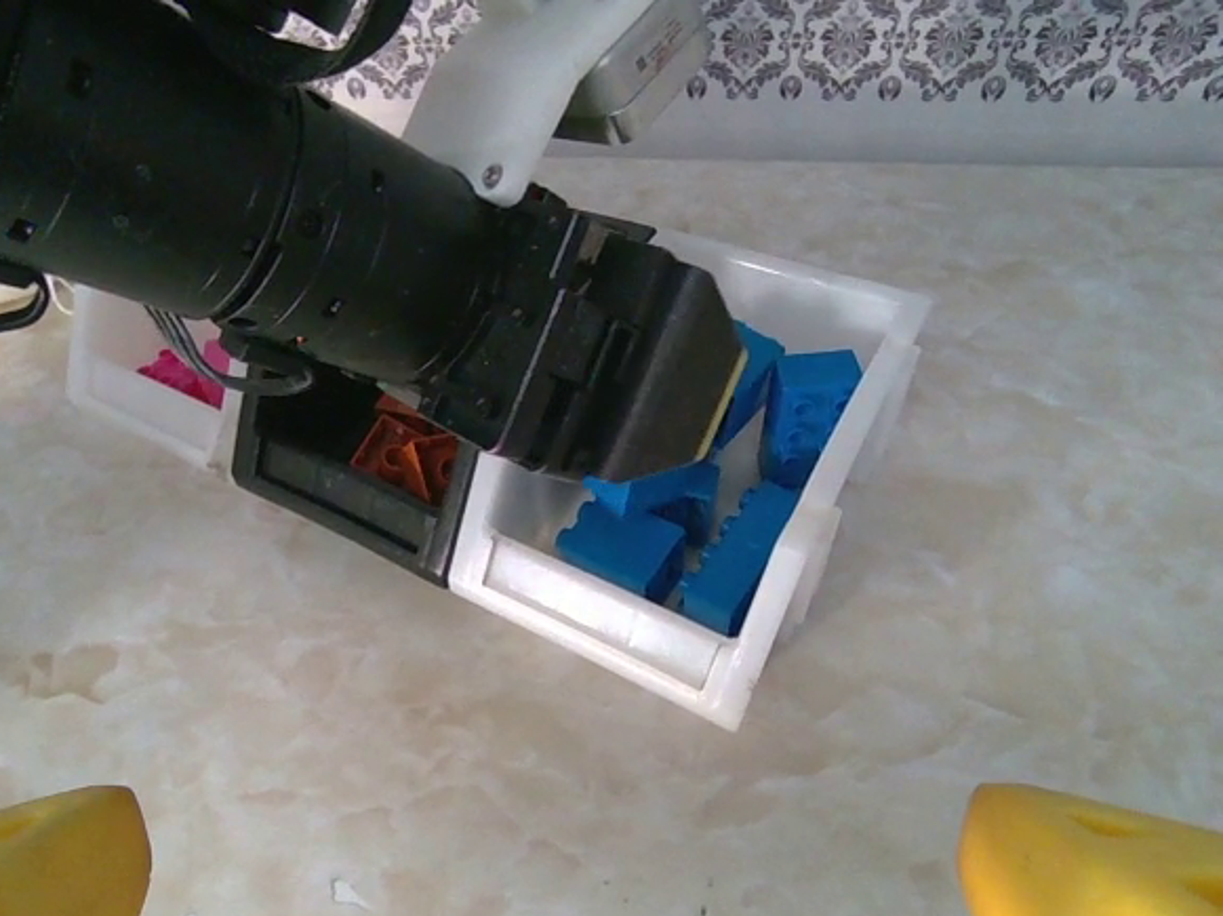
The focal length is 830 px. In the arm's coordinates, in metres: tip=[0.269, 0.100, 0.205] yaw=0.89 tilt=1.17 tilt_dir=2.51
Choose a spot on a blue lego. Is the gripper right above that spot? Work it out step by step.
Blue lego: at (813, 388)
Spot straight below the gripper: below the image
Error right in the image: about 0.087 m
Error up in the image: about 0.210 m
Image right, in the arm's axes = (cos(yaw), sin(yaw)) = (cos(0.89), sin(0.89)) = (0.629, 0.777)
Image up, in the arm's axes = (-sin(yaw), cos(yaw)) = (-0.777, 0.629)
Move = error right * image right + error up * image up = 0.087 * (0.629, 0.777) + 0.210 * (-0.777, 0.629) = (-0.108, 0.200) m
New position = tip + move = (0.269, 0.100) + (-0.108, 0.200) = (0.161, 0.300) m
Distance to move = sqrt((-0.108)^2 + 0.200^2) = 0.227 m
Lined up (within 0.02 m)? 0.227 >= 0.02, so no
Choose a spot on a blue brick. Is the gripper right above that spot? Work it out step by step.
Blue brick: at (720, 590)
Spot straight below the gripper: below the image
Error right in the image: about 0.044 m
Error up in the image: about 0.141 m
Image right, in the arm's axes = (cos(yaw), sin(yaw)) = (cos(0.89), sin(0.89)) = (0.629, 0.777)
Image up, in the arm's axes = (-sin(yaw), cos(yaw)) = (-0.777, 0.629)
Move = error right * image right + error up * image up = 0.044 * (0.629, 0.777) + 0.141 * (-0.777, 0.629) = (-0.082, 0.123) m
New position = tip + move = (0.269, 0.100) + (-0.082, 0.123) = (0.187, 0.223) m
Distance to move = sqrt((-0.082)^2 + 0.123^2) = 0.148 m
Lined up (within 0.02 m)? 0.148 >= 0.02, so no
